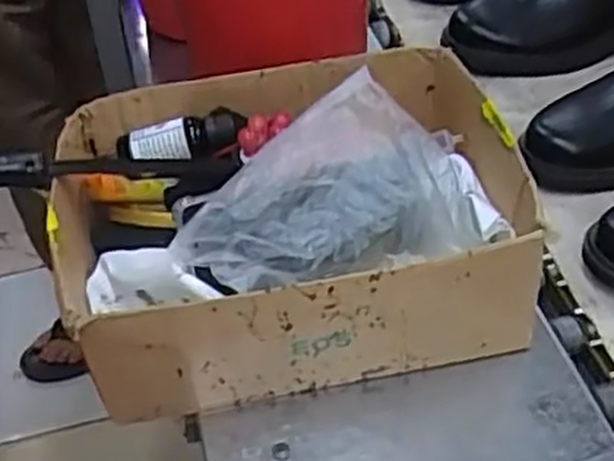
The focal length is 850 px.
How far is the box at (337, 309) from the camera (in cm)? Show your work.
Edges: (54, 275), (533, 182)
True span ≈ 31.5 cm
Span in pixels = sqrt((533 - 54)^2 + (275 - 182)^2) = 488 px
Distance = focal length * true span / span in pixels = 850 * 31.5 / 488 = 54.9 cm
